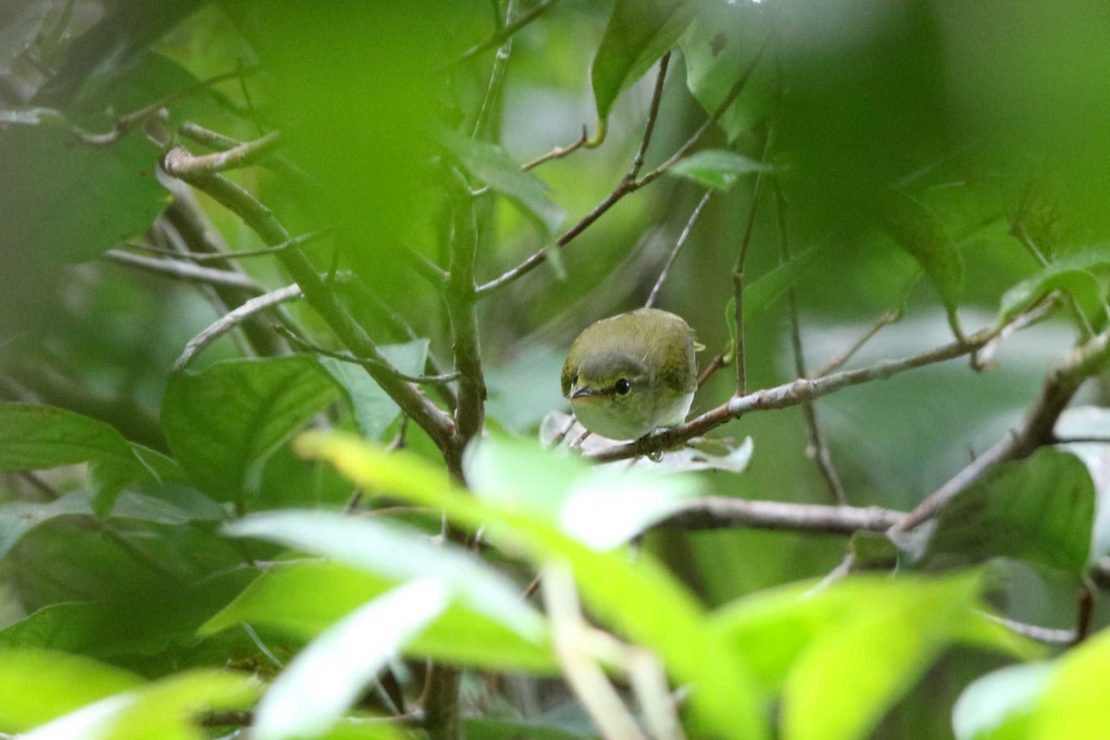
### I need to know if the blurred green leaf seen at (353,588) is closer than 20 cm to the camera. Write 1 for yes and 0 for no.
0

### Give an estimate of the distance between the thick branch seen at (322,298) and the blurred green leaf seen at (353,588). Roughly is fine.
18 cm

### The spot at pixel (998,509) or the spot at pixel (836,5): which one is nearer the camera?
the spot at pixel (836,5)

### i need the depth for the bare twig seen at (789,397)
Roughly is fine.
49 cm

